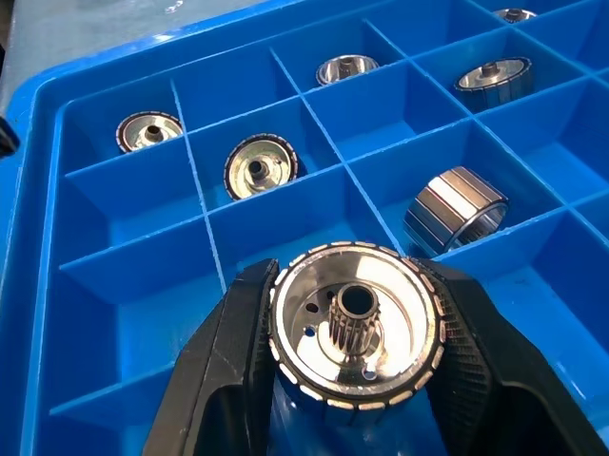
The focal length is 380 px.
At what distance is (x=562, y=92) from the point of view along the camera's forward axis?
0.485 ft

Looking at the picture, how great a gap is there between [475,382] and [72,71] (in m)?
0.200

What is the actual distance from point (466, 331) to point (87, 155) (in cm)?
18.4

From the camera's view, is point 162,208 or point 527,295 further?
point 162,208

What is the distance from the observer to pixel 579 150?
0.162m

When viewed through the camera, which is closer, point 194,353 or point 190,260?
point 194,353

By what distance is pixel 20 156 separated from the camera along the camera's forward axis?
0.465 ft

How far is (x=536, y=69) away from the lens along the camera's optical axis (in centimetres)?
16.4

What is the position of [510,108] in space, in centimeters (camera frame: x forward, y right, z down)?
(14.6, 8.2, -4.7)

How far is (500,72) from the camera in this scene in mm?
165

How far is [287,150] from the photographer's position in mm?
162

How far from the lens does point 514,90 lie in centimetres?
16.0

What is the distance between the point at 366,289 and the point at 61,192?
0.130 m

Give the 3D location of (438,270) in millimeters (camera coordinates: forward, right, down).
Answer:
(91, 33, 10)

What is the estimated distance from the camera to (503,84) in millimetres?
158

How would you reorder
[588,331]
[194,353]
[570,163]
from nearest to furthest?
[194,353] < [588,331] < [570,163]
